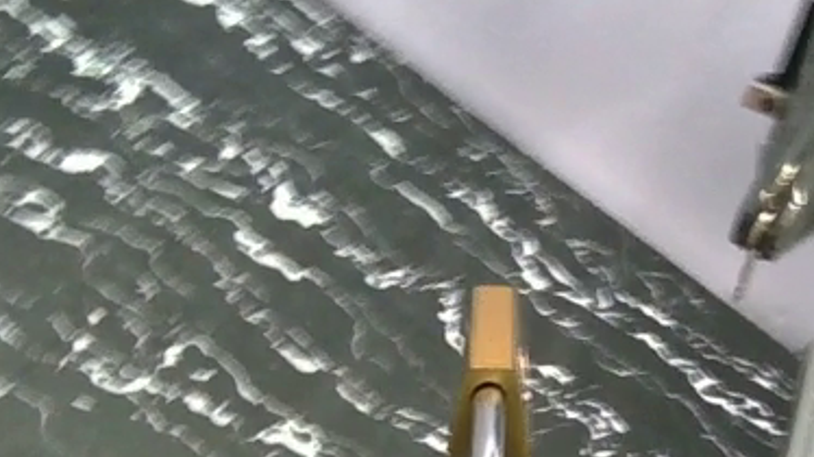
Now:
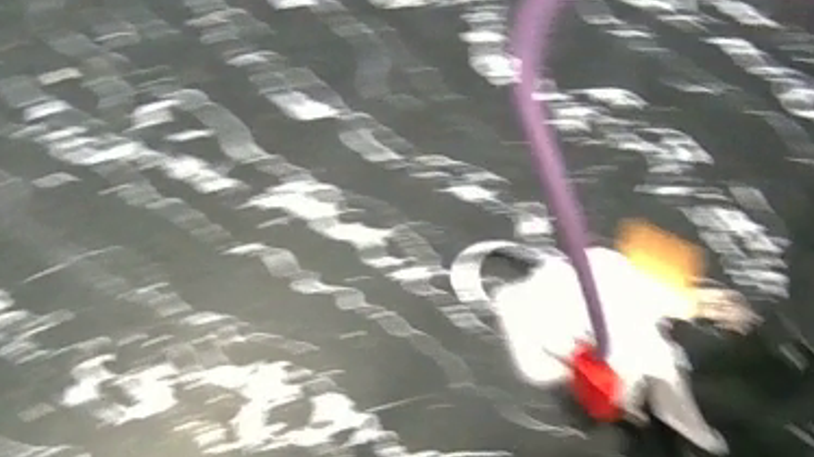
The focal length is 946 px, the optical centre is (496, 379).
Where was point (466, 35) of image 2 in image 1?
[441, 315]
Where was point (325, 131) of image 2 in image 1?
[320, 382]
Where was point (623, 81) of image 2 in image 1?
[565, 361]
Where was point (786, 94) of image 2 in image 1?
[698, 383]
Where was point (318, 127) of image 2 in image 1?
[315, 378]
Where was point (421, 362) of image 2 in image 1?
out of view
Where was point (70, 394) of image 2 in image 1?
out of view
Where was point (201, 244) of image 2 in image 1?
out of view
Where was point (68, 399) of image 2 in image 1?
out of view
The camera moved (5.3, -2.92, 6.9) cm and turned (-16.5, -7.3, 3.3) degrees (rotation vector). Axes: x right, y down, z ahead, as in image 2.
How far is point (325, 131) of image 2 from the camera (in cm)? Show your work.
Match in image 1: (320, 382)
Lens distortion: small
Corrected for the turn = (320, 382) rotated by (16.5, 7.3, -3.3) degrees = (431, 111)
Shift in x = 431 - 325 = 106 px
Pixels from centre = 431 - 496 = -65 px
Depth = (focal length * move right - pixels from centre * move ahead) / shift = (946 * 5.3 - (-65) * 6.9) / 106 = (5013.8 - (-448.5)) / 106 = 5462.3 / 106 = 51.5 cm
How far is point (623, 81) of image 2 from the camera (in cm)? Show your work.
Match in image 1: (565, 361)
Lens distortion: small
Corrected for the turn = (565, 361) rotated by (16.5, 7.3, -3.3) degrees = (686, 68)
Shift in x = 686 - 623 = 63 px
Pixels from centre = 686 - 496 = 190 px
Depth = (focal length * move right - pixels from centre * move ahead) / shift = (946 * 5.3 - 190 * 6.9) / 63 = (5013.8 - 1311) / 63 = 3702.8 / 63 = 58.8 cm
